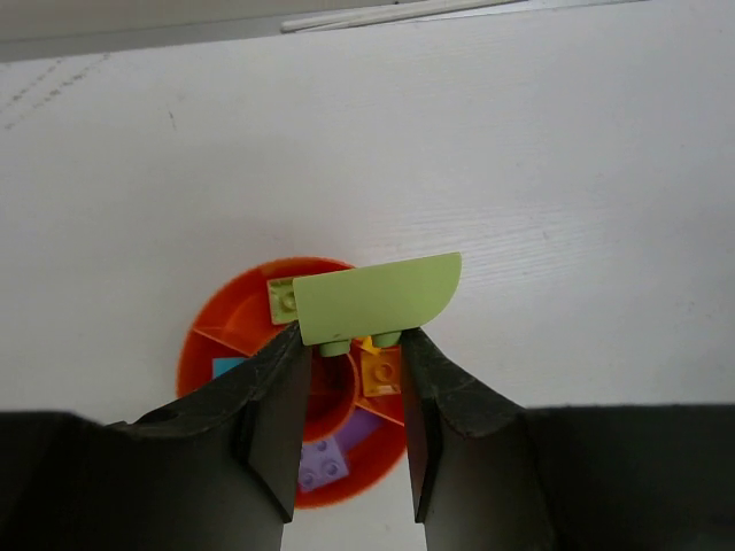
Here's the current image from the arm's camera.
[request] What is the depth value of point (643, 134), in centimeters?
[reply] About 40.8 cm from the camera.
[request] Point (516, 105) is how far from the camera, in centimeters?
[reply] I'd say 40.1 cm.
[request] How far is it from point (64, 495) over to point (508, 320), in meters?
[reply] roughly 0.369 m
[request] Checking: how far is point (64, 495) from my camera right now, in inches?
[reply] I'd say 1.5 in.
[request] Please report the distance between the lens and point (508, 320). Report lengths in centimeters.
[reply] Estimated at 37.8 cm.
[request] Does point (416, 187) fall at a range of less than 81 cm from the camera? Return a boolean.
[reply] True
